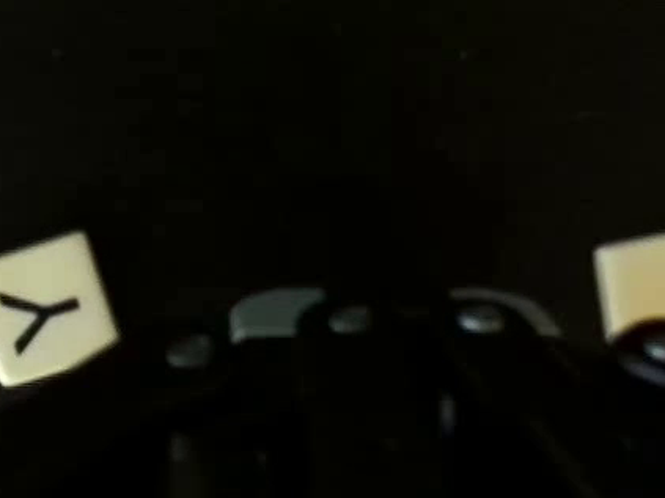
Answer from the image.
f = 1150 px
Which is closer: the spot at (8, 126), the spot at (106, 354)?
The spot at (106, 354)
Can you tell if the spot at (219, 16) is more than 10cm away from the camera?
Yes
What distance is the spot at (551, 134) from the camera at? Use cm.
Approximately 18.0cm
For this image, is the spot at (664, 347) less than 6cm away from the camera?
No
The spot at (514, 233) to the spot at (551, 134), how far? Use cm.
Approximately 1.6cm
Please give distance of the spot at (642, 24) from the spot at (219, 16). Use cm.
Approximately 6.3cm
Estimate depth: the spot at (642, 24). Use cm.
Approximately 17.9cm
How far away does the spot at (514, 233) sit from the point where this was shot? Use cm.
Approximately 18.2cm
